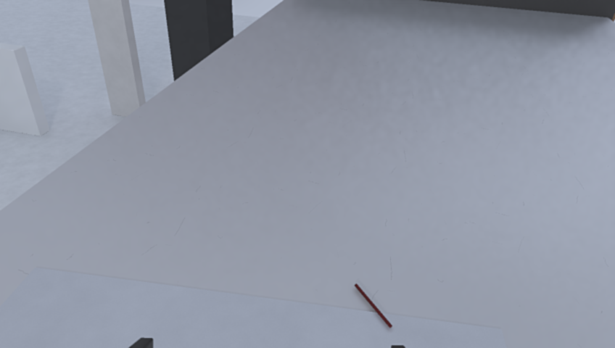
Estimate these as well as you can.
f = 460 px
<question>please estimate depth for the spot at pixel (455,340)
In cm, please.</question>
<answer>Roughly 35 cm from the viewpoint.</answer>
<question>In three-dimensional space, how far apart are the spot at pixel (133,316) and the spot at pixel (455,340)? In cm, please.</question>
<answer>It's about 25 cm.</answer>
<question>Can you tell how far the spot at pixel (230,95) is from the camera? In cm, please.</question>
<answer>The depth is 73 cm.</answer>
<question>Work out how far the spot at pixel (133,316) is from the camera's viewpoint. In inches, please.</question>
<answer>Its depth is about 14 in.</answer>
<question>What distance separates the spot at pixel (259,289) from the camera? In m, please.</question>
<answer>I'd estimate 0.39 m.</answer>
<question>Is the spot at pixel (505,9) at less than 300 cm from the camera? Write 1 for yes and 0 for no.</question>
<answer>1</answer>
